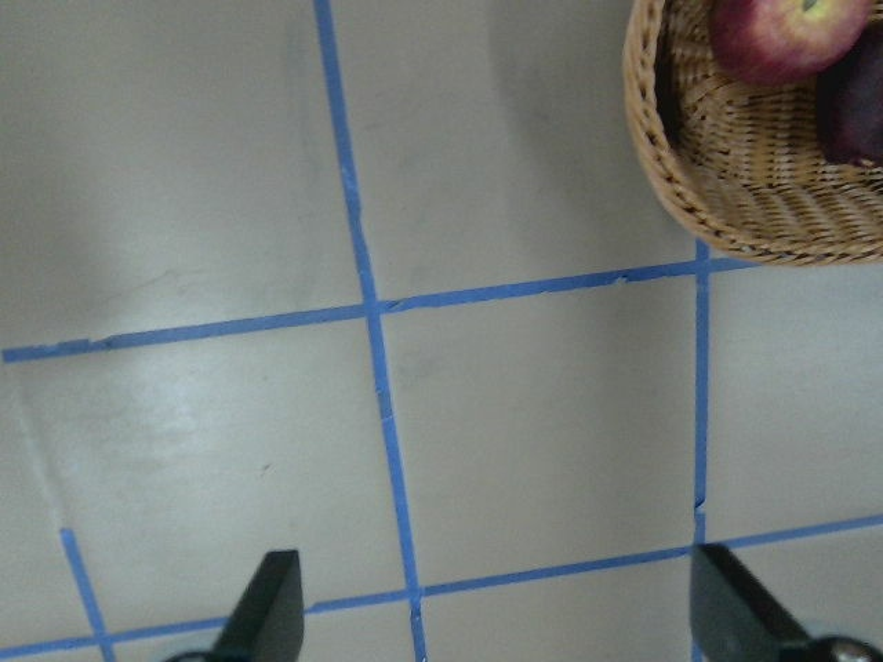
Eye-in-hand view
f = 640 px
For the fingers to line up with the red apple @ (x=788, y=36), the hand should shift 0.174 m to the right.
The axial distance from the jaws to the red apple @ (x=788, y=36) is 0.210 m.
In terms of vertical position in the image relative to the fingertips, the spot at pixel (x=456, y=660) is further down.
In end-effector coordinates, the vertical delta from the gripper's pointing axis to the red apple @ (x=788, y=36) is 0.196 m up.
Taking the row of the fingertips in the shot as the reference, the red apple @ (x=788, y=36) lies above it.
